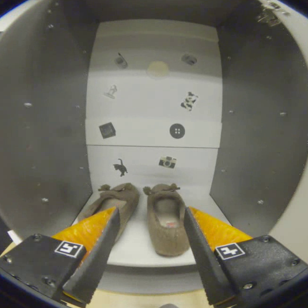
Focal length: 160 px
- the camera and the surface at x=110, y=102 less than 0.2 meters apart?
- No
- Tell me by how much the surface at x=121, y=103 is farther from the camera than the open cabinet at x=33, y=120.
- 0.183 meters
- What's the camera depth reading for the surface at x=258, y=227?
- 0.191 meters
- what is distance of the surface at x=155, y=103 to the camera
- 0.353 meters
